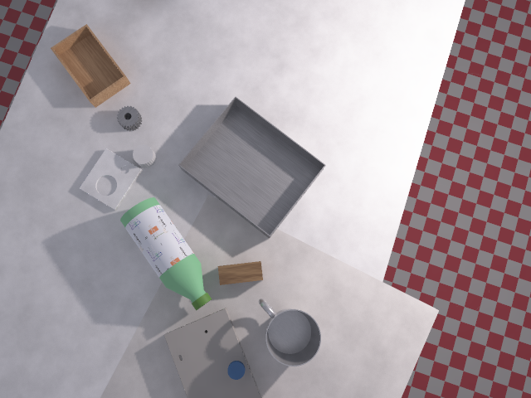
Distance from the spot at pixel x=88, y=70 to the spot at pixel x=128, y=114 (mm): 116
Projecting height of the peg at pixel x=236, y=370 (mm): 11
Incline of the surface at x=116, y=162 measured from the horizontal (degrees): 0
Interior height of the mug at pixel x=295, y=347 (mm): 86
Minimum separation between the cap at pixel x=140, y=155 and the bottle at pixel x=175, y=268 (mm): 62
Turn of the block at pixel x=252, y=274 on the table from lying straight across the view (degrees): 7
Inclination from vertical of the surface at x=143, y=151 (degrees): 90
